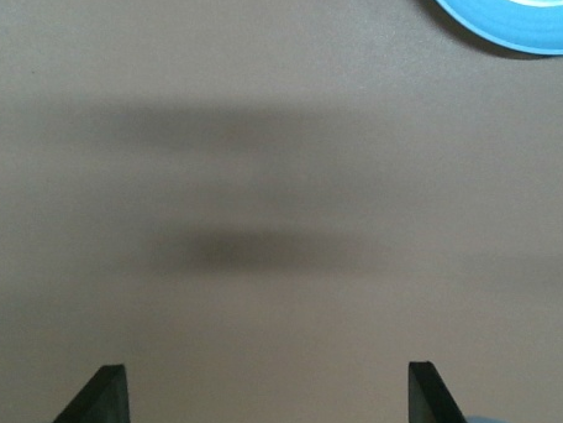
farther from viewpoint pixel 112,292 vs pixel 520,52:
Pixel 112,292
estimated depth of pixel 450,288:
339 mm
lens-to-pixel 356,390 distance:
371 mm
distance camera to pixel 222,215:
342 mm
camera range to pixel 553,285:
330 mm
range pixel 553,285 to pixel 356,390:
165 mm
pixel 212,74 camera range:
315 mm
